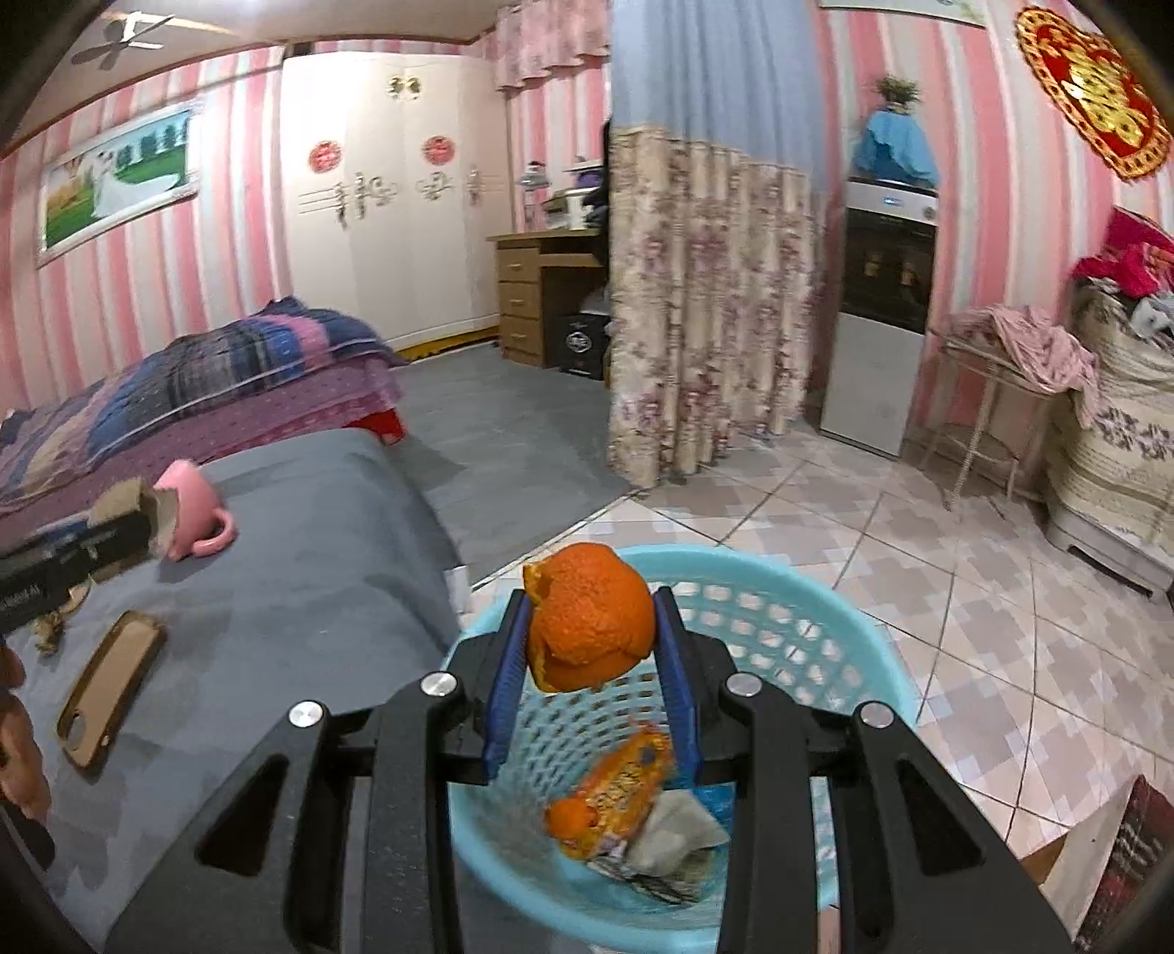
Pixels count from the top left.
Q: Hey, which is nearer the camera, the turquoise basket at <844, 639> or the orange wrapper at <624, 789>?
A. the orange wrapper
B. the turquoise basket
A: B
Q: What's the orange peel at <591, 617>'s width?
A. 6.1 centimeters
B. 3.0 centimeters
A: B
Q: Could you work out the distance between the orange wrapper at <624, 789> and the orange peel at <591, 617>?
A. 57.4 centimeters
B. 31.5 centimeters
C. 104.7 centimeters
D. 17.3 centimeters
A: B
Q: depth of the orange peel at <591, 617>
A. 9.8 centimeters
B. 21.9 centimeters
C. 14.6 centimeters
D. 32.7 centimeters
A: A
